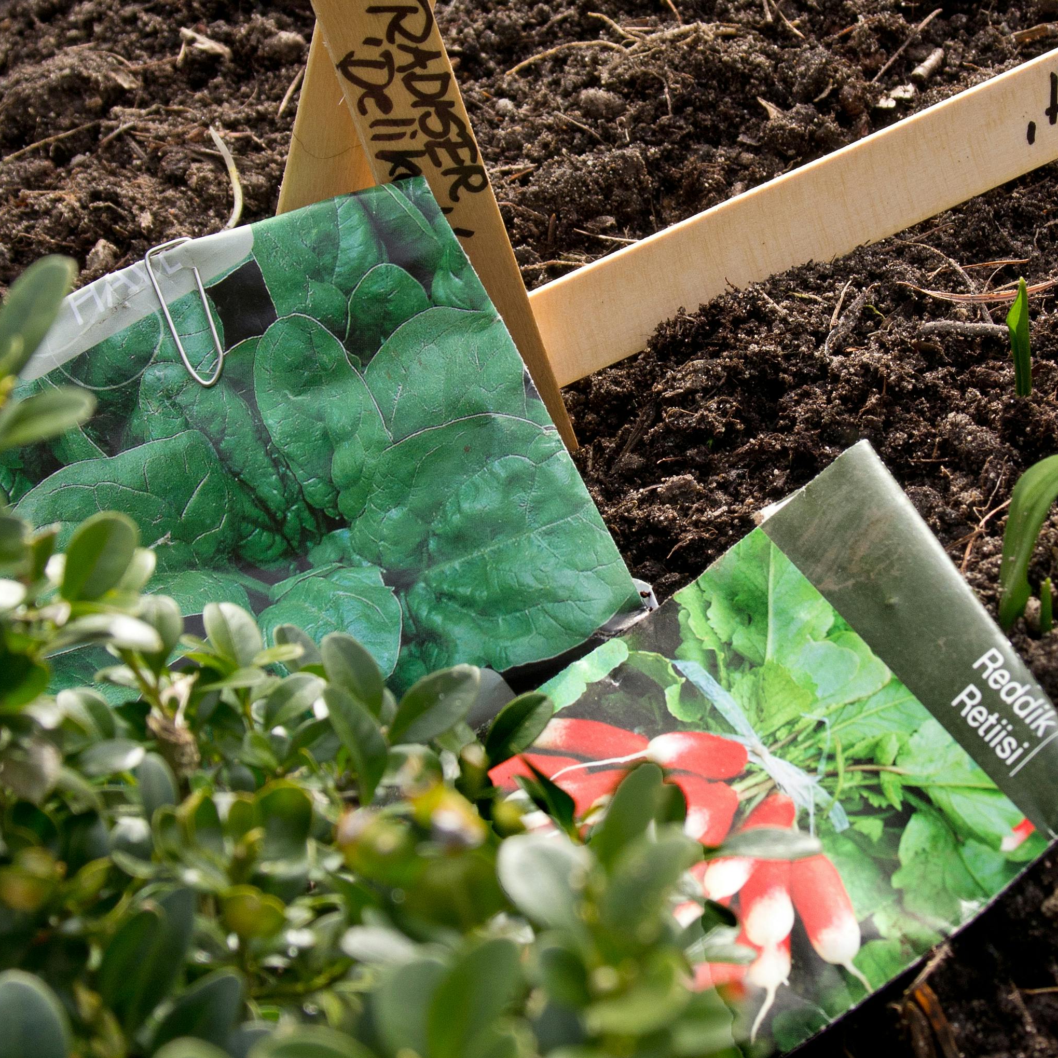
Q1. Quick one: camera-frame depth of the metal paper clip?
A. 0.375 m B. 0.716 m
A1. A. 0.375 m

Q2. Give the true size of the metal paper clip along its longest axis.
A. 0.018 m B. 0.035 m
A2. B. 0.035 m

